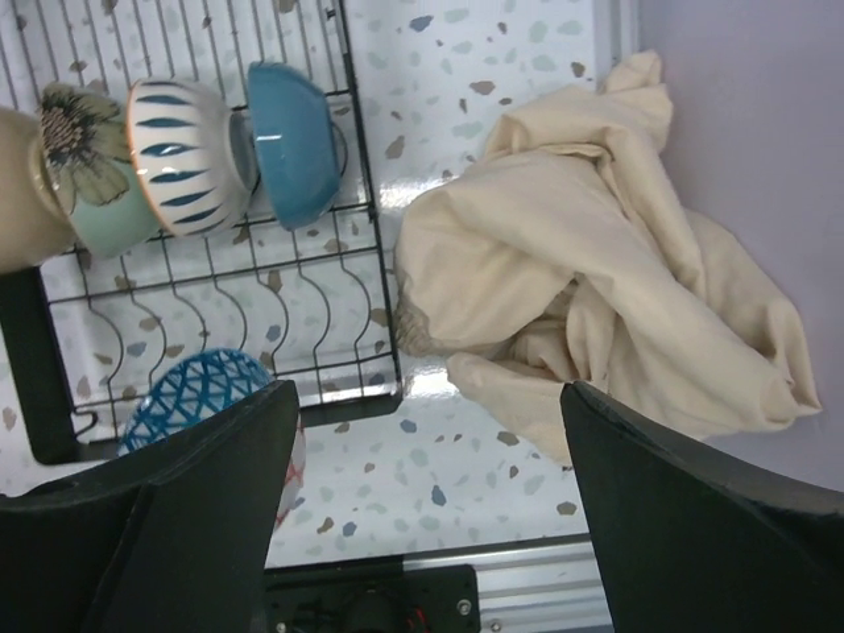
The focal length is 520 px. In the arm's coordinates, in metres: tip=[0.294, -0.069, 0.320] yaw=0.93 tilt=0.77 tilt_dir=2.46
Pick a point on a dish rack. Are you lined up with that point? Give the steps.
Dish rack: pixel (95, 329)
Going straight down, the gripper lands at: (416, 314)
Gap right in the picture ≈ -0.280 m
Gap up in the picture ≈ -0.016 m
Picture right, in the arm's axes = (cos(yaw), sin(yaw)) = (cos(0.93), sin(0.93)) = (0.598, 0.802)
Picture up, in the arm's axes = (-sin(yaw), cos(yaw)) = (-0.802, 0.598)
Move = gap right * picture right + gap up * picture up = -0.280 * (0.598, 0.802) + (-0.016) * (-0.802, 0.598) = (-0.155, -0.234) m
Goal = tip + move = (0.294, -0.069) + (-0.155, -0.234) = (0.139, -0.303) m
Distance to move = sqrt((-0.155)^2 + (-0.234)^2) = 0.281 m
Lined up (within 0.02 m)? 0.281 >= 0.02, so no
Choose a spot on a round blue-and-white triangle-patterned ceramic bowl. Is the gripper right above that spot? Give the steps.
Round blue-and-white triangle-patterned ceramic bowl: pixel (209, 381)
Going straight down, the gripper lands at: (416, 314)
Gap right in the picture ≈ -0.111 m
Gap up in the picture ≈ -0.024 m
Picture right, in the arm's axes = (cos(yaw), sin(yaw)) = (cos(0.93), sin(0.93)) = (0.598, 0.802)
Picture up, in the arm's axes = (-sin(yaw), cos(yaw)) = (-0.802, 0.598)
Move = gap right * picture right + gap up * picture up = -0.111 * (0.598, 0.802) + (-0.024) * (-0.802, 0.598) = (-0.047, -0.103) m
Goal = tip + move = (0.294, -0.069) + (-0.047, -0.103) = (0.247, -0.172) m
Distance to move = sqrt((-0.047)^2 + (-0.103)^2) = 0.113 m
Lined up (within 0.02 m)? 0.113 >= 0.02, so no
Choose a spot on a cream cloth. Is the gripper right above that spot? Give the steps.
Cream cloth: pixel (599, 230)
Going straight down, the gripper lands at: (416, 314)
Gap right in the picture ≈ 0.120 m
Gap up in the picture ≈ 0.060 m
Picture right, in the arm's axes = (cos(yaw), sin(yaw)) = (cos(0.93), sin(0.93)) = (0.598, 0.802)
Picture up, in the arm's axes = (-sin(yaw), cos(yaw)) = (-0.802, 0.598)
Move = gap right * picture right + gap up * picture up = 0.120 * (0.598, 0.802) + 0.060 * (-0.802, 0.598) = (0.024, 0.132) m
Goal = tip + move = (0.294, -0.069) + (0.024, 0.132) = (0.318, 0.063) m
Distance to move = sqrt(0.024^2 + 0.132^2) = 0.134 m
Lined up (within 0.02 m)? 0.134 >= 0.02, so no
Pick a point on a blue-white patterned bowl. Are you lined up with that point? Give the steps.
Blue-white patterned bowl: pixel (194, 164)
Going straight down, the gripper lands at: (416, 314)
Gap right in the picture ≈ -0.142 m
Gap up in the picture ≈ 0.101 m
Picture right, in the arm's axes = (cos(yaw), sin(yaw)) = (cos(0.93), sin(0.93)) = (0.598, 0.802)
Picture up, in the arm's axes = (-sin(yaw), cos(yaw)) = (-0.802, 0.598)
Move = gap right * picture right + gap up * picture up = -0.142 * (0.598, 0.802) + 0.101 * (-0.802, 0.598) = (-0.166, -0.053) m
Goal = tip + move = (0.294, -0.069) + (-0.166, -0.053) = (0.128, -0.122) m
Distance to move = sqrt((-0.166)^2 + (-0.053)^2) = 0.174 m
Lined up (within 0.02 m)? 0.174 >= 0.02, so no
